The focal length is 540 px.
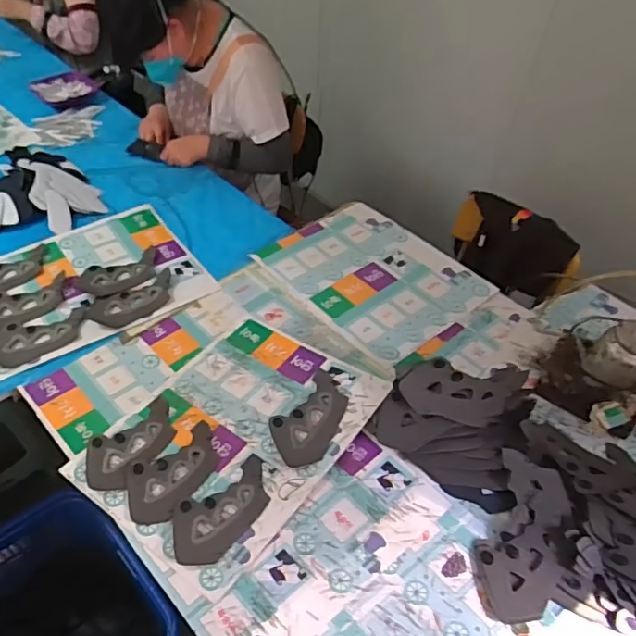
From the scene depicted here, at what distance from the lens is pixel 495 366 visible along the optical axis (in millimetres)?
1268

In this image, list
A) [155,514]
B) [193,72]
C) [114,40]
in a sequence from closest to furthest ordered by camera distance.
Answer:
[155,514] < [114,40] < [193,72]

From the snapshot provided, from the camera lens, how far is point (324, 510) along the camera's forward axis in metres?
0.92

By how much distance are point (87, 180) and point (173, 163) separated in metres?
0.28

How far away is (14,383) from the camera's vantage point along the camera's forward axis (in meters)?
1.10

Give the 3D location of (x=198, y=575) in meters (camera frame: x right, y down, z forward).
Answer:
(-0.199, 0.428, 0.818)

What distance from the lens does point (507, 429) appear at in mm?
1059

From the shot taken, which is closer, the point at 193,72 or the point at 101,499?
the point at 101,499

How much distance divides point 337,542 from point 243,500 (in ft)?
0.60

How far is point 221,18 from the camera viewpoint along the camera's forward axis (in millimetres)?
1661

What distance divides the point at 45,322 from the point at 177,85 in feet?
3.08

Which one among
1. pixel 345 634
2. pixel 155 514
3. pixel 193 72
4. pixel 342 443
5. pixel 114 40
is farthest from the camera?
pixel 193 72

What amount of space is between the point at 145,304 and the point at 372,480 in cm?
67.1

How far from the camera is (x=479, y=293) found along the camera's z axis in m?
1.40

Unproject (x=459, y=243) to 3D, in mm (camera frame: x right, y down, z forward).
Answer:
(492, -233, 2057)

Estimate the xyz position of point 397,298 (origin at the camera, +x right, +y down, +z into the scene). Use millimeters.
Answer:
(183, -30, 1335)

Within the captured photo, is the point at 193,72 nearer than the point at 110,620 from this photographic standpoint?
No

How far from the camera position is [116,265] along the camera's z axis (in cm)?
136.3

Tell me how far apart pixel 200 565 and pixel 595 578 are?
668 mm

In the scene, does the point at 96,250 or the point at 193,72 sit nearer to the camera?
the point at 96,250

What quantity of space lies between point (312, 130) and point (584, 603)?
171.1 cm

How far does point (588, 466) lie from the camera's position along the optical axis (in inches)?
42.41

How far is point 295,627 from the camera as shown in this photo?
0.78m
